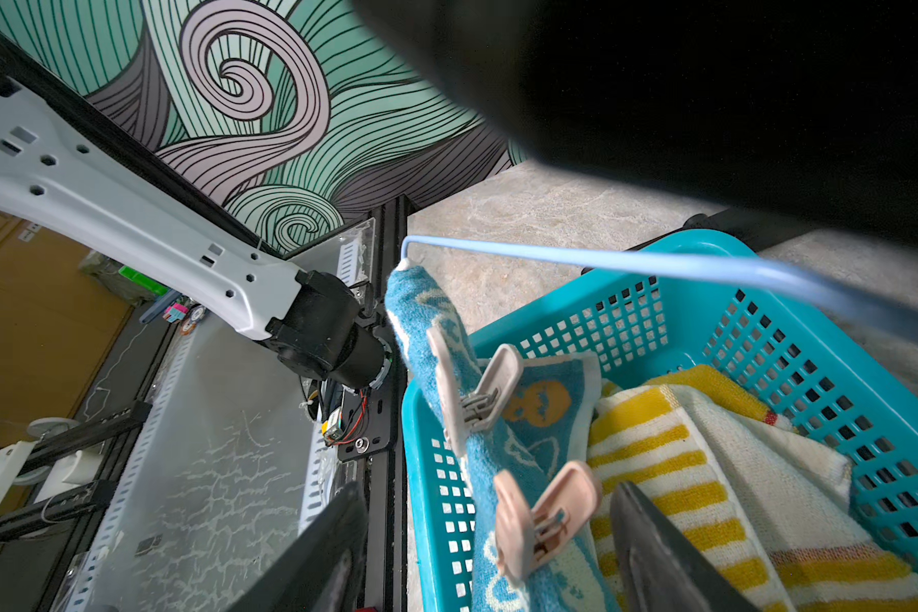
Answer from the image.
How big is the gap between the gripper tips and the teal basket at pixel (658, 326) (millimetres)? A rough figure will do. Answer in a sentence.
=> The gap from the gripper tips to the teal basket at pixel (658, 326) is around 247 mm.
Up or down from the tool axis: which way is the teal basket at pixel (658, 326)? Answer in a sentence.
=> In the gripper's own frame, the vertical direction toward the teal basket at pixel (658, 326) is down.
